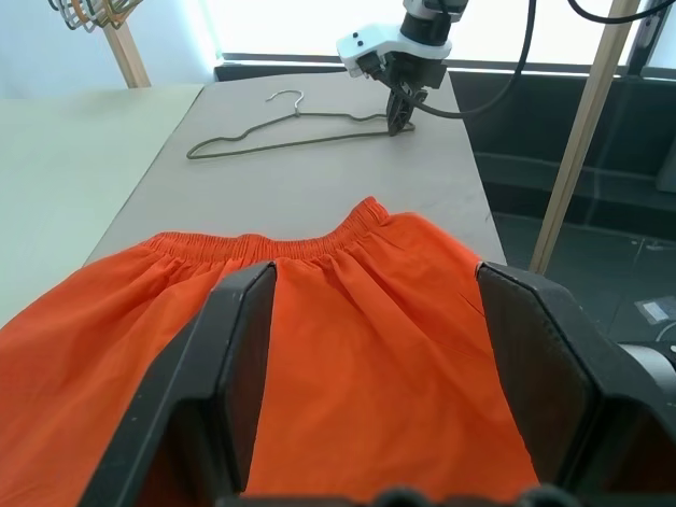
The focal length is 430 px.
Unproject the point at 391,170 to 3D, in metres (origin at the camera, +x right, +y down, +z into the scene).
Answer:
(0.057, -0.090, 0.461)

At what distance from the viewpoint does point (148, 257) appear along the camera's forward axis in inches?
13.77

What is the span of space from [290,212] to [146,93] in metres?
0.459

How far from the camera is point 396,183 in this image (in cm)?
44.3

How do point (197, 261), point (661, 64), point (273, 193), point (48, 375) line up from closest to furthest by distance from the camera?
point (48, 375), point (197, 261), point (273, 193), point (661, 64)

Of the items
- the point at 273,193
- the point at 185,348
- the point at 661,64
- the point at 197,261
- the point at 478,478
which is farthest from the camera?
the point at 661,64

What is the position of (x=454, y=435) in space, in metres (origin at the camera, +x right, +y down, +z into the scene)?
(0.064, 0.100, 0.232)

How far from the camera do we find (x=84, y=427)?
25.9cm

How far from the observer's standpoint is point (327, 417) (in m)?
0.251

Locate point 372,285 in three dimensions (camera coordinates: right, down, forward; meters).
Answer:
(0.025, 0.023, 0.304)

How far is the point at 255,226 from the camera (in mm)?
418

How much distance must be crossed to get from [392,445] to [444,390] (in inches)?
1.73

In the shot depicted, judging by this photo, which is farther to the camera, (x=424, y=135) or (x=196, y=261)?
(x=424, y=135)

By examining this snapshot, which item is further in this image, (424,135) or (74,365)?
(424,135)

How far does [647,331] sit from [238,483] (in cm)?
133.5

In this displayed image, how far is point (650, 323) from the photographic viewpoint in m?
1.120

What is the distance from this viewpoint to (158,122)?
0.622m

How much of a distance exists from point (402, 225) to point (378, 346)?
3.96 inches

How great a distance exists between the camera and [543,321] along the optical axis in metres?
0.072

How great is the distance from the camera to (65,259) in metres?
0.413

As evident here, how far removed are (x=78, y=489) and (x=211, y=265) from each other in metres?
0.174

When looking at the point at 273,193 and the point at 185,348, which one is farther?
the point at 273,193
